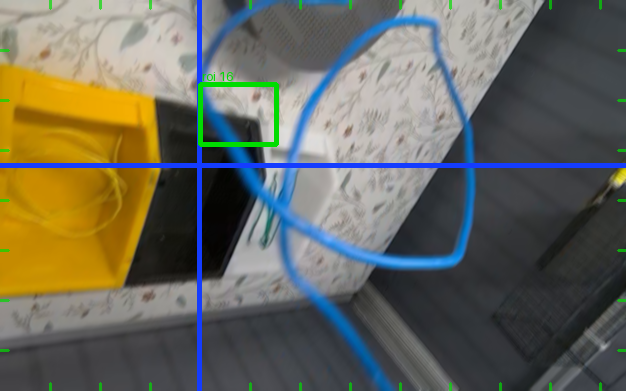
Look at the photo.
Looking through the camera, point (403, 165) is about 77.3 centimetres away.
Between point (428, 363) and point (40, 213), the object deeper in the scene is point (428, 363).
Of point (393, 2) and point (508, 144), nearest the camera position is point (393, 2).
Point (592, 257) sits 62.7 centimetres from the camera.
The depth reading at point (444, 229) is 88.9 centimetres.
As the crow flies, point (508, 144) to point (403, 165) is 21.0 centimetres.
